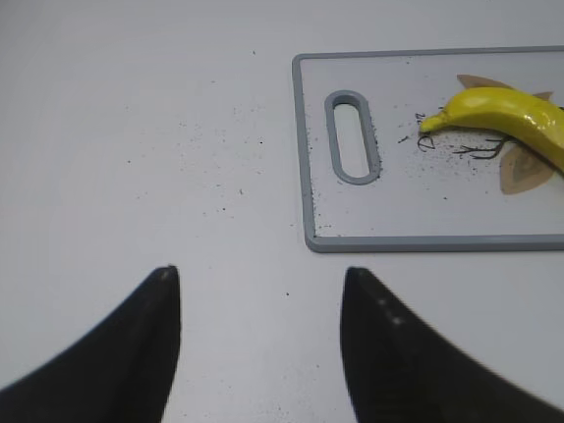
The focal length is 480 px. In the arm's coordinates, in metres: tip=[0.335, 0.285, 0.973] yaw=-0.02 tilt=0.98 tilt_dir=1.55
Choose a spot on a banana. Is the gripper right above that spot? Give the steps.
Banana: pixel (512, 112)
Spot straight below the gripper: below the image
Gap right in the image ≈ 0.211 m
Gap up in the image ≈ 0.235 m
Image right, in the arm's axes = (cos(yaw), sin(yaw)) = (cos(-0.02), sin(-0.02)) = (1.000, -0.020)
Image up, in the arm's axes = (-sin(yaw), cos(yaw)) = (0.020, 1.000)
Move = gap right × image right + gap up × image up = 0.211 × (1.000, -0.020) + 0.235 × (0.020, 1.000) = (0.216, 0.231) m
New position = tip + move = (0.335, 0.285) + (0.216, 0.231) = (0.551, 0.516) m
Distance to move = √(0.216² + 0.231²) = 0.316 m
Lined up (within 0.02 m)? 0.316 ≥ 0.02, so no
